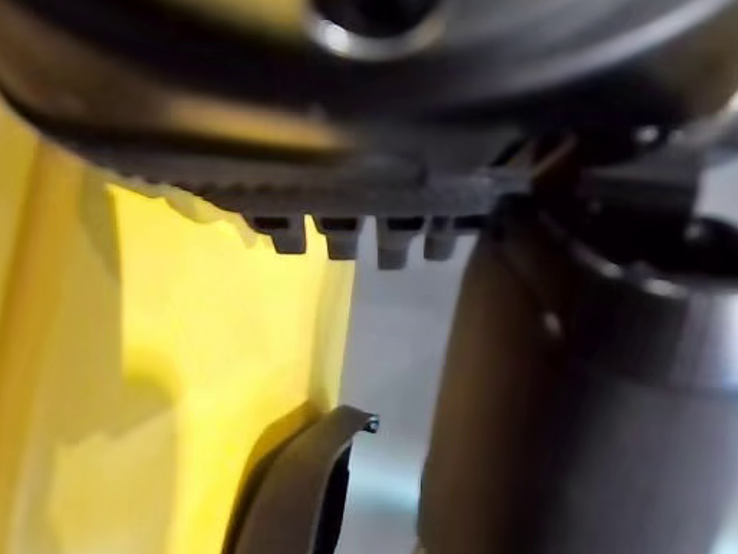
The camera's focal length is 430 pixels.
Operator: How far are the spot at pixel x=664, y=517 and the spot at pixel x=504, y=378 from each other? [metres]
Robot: around 0.024 metres
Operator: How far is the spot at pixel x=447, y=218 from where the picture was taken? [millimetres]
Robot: around 91 millimetres
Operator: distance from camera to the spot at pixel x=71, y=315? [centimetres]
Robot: around 9.3 centimetres
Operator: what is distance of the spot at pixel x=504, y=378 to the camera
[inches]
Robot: around 2.2 inches
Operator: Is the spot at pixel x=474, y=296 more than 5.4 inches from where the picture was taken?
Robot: no
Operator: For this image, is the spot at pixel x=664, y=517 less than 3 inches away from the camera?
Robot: yes
